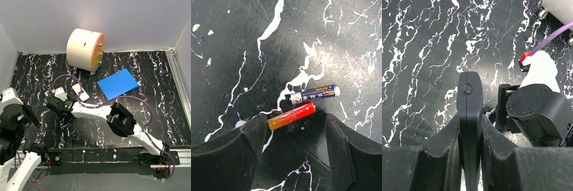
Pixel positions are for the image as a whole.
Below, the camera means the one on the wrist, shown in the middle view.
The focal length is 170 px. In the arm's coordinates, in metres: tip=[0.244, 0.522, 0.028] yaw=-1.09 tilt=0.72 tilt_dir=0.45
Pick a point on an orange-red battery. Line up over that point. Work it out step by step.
Orange-red battery: at (291, 115)
Going straight down, the gripper lands at: (294, 117)
Gap right in the image ~ -0.002 m
Gap up in the image ~ 0.002 m
Image right, in the arm's axes = (cos(yaw), sin(yaw)) = (cos(-1.09), sin(-1.09)) = (0.462, -0.887)
Image up, in the arm's axes = (-sin(yaw), cos(yaw)) = (0.887, 0.462)
Move = gap right * image right + gap up * image up = -0.002 * (0.462, -0.887) + 0.002 * (0.887, 0.462) = (0.001, 0.003) m
Goal = tip + move = (0.244, 0.522) + (0.001, 0.003) = (0.245, 0.525) m
Distance to move = sqrt(0.001**2 + 0.003**2) = 0.003 m
Lined up before moving (within 0.02 m)? 0.003 < 0.02, so yes
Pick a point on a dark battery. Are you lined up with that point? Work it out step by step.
Dark battery: at (314, 94)
Going straight down, the gripper lands at: (294, 117)
Gap right in the image ~ 0.017 m
Gap up in the image ~ 0.019 m
Image right, in the arm's axes = (cos(yaw), sin(yaw)) = (cos(-1.09), sin(-1.09)) = (0.462, -0.887)
Image up, in the arm's axes = (-sin(yaw), cos(yaw)) = (0.887, 0.462)
Move = gap right * image right + gap up * image up = 0.017 * (0.462, -0.887) + 0.019 * (0.887, 0.462) = (0.025, -0.006) m
Goal = tip + move = (0.244, 0.522) + (0.025, -0.006) = (0.269, 0.516) m
Distance to move = sqrt(0.025**2 + (-0.006)**2) = 0.026 m
Lined up (within 0.02 m)? 0.026 >= 0.02, so no
